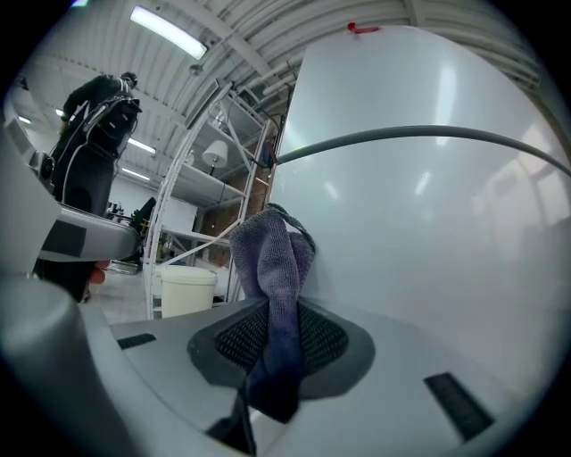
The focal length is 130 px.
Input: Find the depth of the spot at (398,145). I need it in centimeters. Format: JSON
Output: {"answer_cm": 8.4}
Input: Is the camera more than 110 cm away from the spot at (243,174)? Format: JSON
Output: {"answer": true}
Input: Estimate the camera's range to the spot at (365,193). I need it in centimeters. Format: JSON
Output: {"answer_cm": 9.7}
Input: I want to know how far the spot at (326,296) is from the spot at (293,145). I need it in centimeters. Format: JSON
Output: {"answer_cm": 17.3}
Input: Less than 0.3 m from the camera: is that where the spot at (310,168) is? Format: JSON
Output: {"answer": true}
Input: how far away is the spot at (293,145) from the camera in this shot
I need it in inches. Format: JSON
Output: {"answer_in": 6.2}
